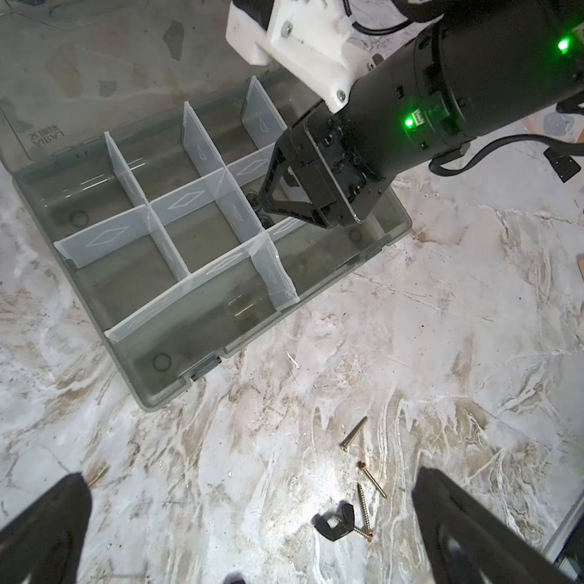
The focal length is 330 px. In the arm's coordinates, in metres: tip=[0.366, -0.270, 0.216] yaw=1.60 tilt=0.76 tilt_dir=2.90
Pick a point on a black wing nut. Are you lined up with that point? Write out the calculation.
Black wing nut: at (336, 533)
Where the gripper would land, going straight down: (193, 431)
Gap right in the image ≈ 0.128 m
Gap up in the image ≈ -0.085 m
Image right, in the arm's axes = (cos(yaw), sin(yaw)) = (cos(1.60), sin(1.60)) = (-0.029, 1.000)
Image up, in the arm's axes = (-sin(yaw), cos(yaw)) = (-1.000, -0.029)
Move = gap right × image right + gap up × image up = 0.128 × (-0.029, 1.000) + (-0.085) × (-1.000, -0.029) = (0.081, 0.130) m
Goal = tip + move = (0.366, -0.270) + (0.081, 0.130) = (0.447, -0.140) m
Distance to move = √(0.081² + 0.130²) = 0.153 m
Lined up (within 0.02 m)? 0.153 ≥ 0.02, so no
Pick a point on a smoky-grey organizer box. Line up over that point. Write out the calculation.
Smoky-grey organizer box: at (74, 81)
Where the gripper would land, going straight down: (193, 431)
Gap right in the image ≈ -0.127 m
Gap up in the image ≈ 0.305 m
Image right, in the arm's axes = (cos(yaw), sin(yaw)) = (cos(1.60), sin(1.60)) = (-0.029, 1.000)
Image up, in the arm's axes = (-sin(yaw), cos(yaw)) = (-1.000, -0.029)
Move = gap right × image right + gap up × image up = -0.127 × (-0.029, 1.000) + 0.305 × (-1.000, -0.029) = (-0.301, -0.136) m
Goal = tip + move = (0.366, -0.270) + (-0.301, -0.136) = (0.065, -0.406) m
Distance to move = √((-0.301)² + (-0.136)²) = 0.330 m
Already lined up (within 0.02 m)? 0.330 ≥ 0.02, so no
